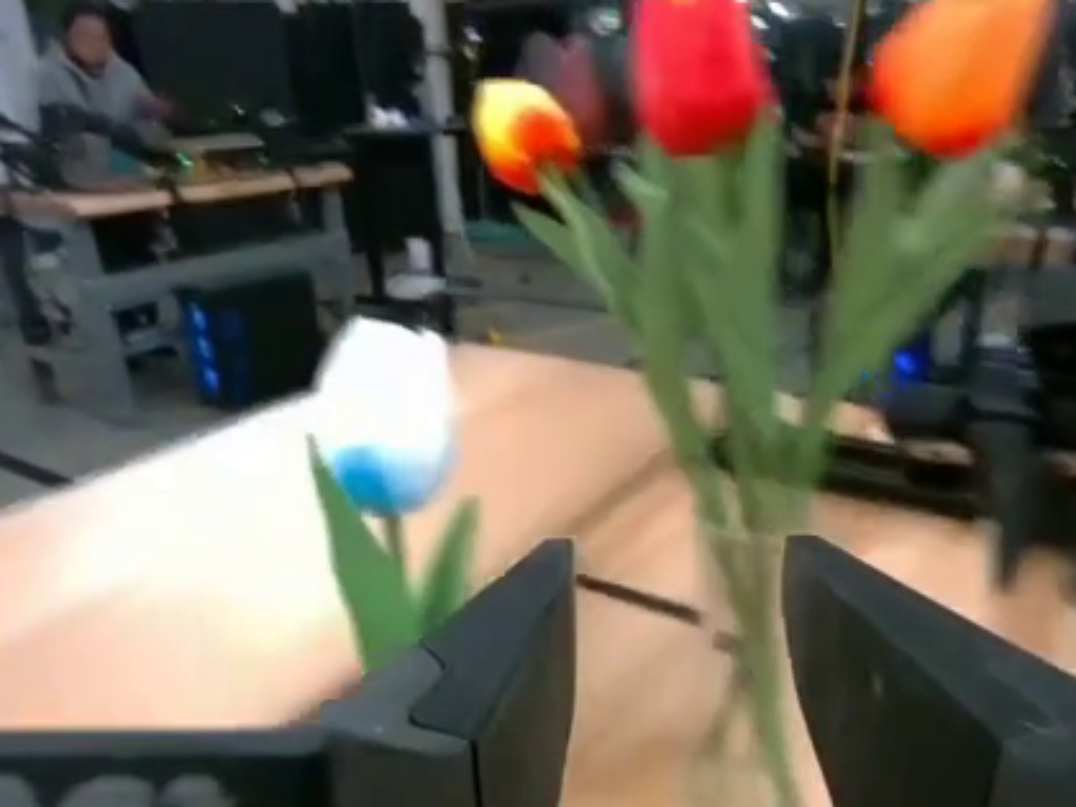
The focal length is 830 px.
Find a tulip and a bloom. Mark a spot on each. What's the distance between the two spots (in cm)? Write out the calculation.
Tulip: pixel (956, 60), depth: about 19.4 cm
Bloom: pixel (700, 85), depth: about 21.6 cm
Gap in the image plane: about 5.8 cm
Depth gap = 21.6 - 19.4 = 2.2 cm
Straight-line distance = sqrt(gap in the image plane^2 + depth gap^2) = sqrt(5.8^2 + 2.2^2) = 6.2 cm
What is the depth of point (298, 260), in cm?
350.3
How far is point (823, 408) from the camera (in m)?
0.273
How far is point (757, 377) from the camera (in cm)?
25.9
